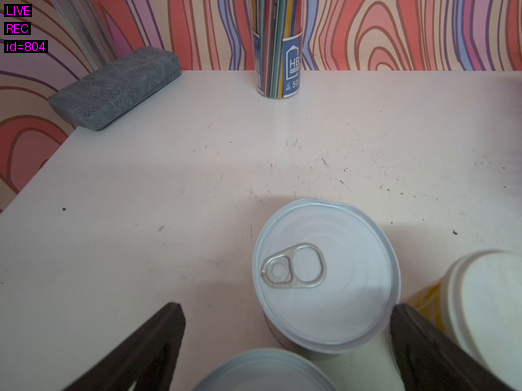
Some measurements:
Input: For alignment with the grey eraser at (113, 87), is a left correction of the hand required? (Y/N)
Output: Y.
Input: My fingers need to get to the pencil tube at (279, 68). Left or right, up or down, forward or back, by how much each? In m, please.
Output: Left by 0.008 metres, up by 0.094 metres, forward by 0.259 metres.
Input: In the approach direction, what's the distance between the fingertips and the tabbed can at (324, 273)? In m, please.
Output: 0.019 metres.
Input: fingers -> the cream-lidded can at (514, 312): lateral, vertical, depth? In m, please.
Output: Right by 0.093 metres, up by 0.007 metres, back by 0.003 metres.
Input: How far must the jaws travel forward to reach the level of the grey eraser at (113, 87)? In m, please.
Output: 0.245 metres.
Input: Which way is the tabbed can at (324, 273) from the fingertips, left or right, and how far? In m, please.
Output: Right by 0.019 metres.
